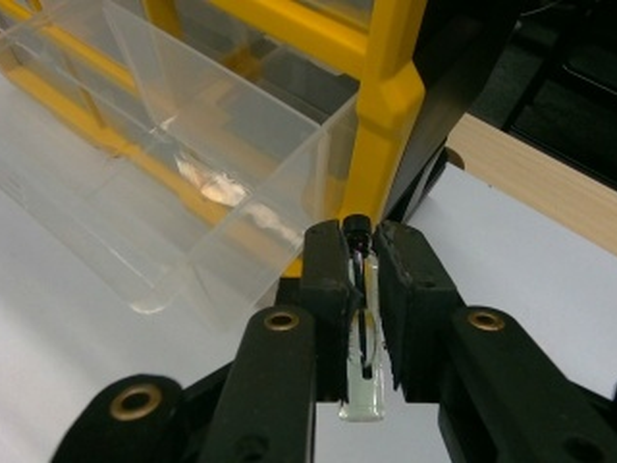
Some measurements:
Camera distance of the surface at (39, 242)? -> 336 millimeters.
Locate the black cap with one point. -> (357, 226)
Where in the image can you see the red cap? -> Can't see any red cap.
